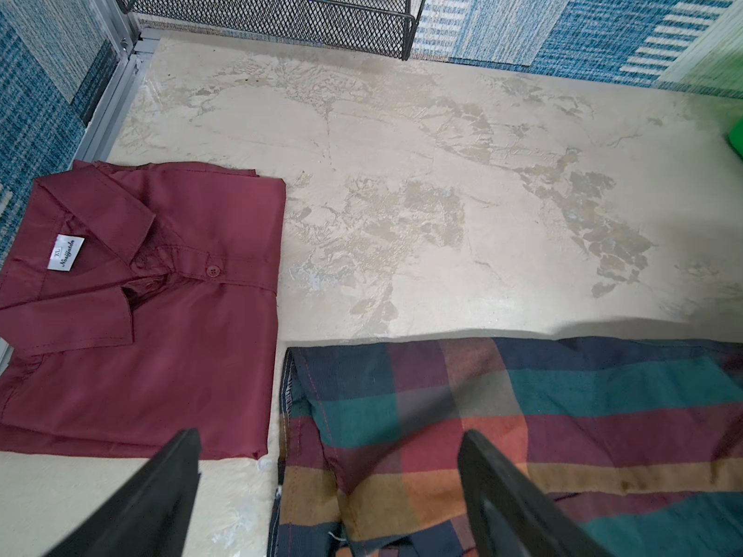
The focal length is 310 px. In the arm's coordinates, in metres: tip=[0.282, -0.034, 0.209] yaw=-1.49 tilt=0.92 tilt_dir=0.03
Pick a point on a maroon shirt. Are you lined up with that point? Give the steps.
Maroon shirt: at (140, 335)
Spot straight below the gripper: (311, 439)
Offset right in the picture ≈ -0.149 m
Offset up in the picture ≈ 0.077 m
Picture right, in the arm's axes = (cos(yaw), sin(yaw)) = (cos(-1.49), sin(-1.49)) = (0.081, -0.997)
Picture up, in the arm's axes = (-sin(yaw), cos(yaw)) = (0.997, 0.081)
Move = offset right * picture right + offset up * picture up = -0.149 * (0.081, -0.997) + 0.077 * (0.997, 0.081) = (0.065, 0.155) m
Target = tip + move = (0.282, -0.034) + (0.065, 0.155) = (0.347, 0.121) m
Distance to move = sqrt(0.065^2 + 0.155^2) = 0.168 m
Lined up (within 0.02 m)? 0.168 >= 0.02, so no
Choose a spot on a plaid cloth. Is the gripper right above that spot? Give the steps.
Plaid cloth: at (648, 428)
Spot straight below the gripper: (311, 439)
Offset right in the picture ≈ 0.284 m
Offset up in the picture ≈ 0.005 m
Picture right, in the arm's axes = (cos(yaw), sin(yaw)) = (cos(-1.49), sin(-1.49)) = (0.081, -0.997)
Picture up, in the arm's axes = (-sin(yaw), cos(yaw)) = (0.997, 0.081)
Move = offset right * picture right + offset up * picture up = 0.284 * (0.081, -0.997) + 0.005 * (0.997, 0.081) = (0.028, -0.283) m
Target = tip + move = (0.282, -0.034) + (0.028, -0.283) = (0.310, -0.317) m
Distance to move = sqrt(0.028^2 + (-0.283)^2) = 0.284 m
Lined up (within 0.02 m)? 0.284 >= 0.02, so no
